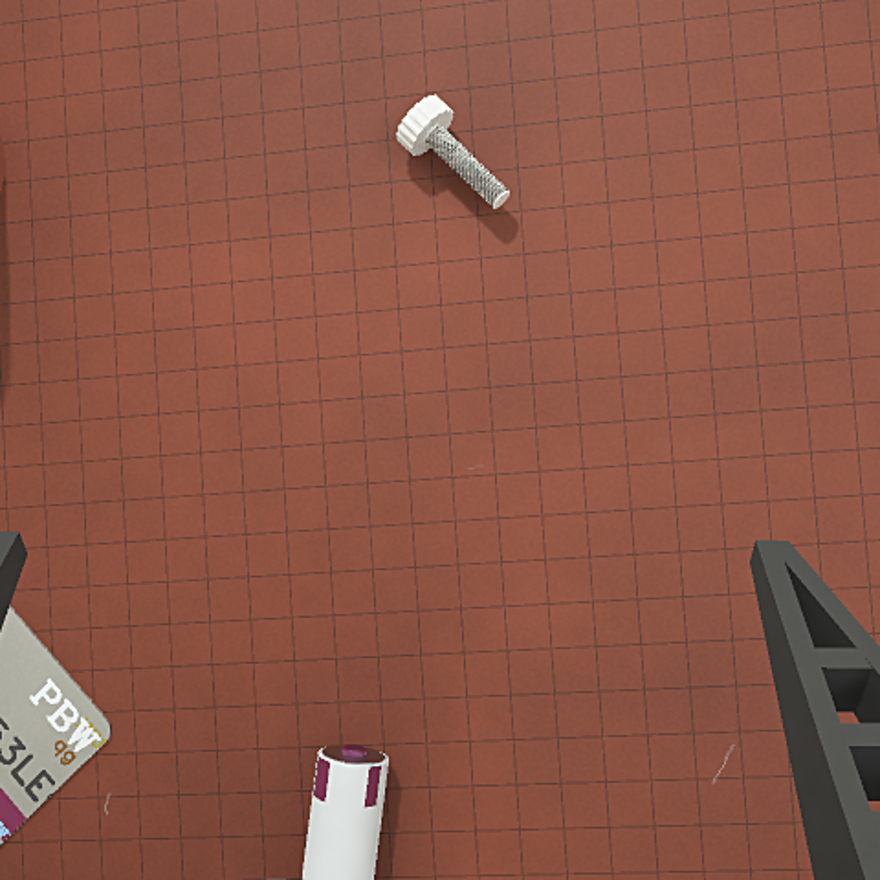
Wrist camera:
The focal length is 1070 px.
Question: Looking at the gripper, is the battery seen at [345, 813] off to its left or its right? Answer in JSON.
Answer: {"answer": "left"}

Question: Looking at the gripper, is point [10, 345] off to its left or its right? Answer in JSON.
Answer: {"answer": "left"}

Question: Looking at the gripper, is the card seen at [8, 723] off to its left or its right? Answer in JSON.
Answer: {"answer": "left"}

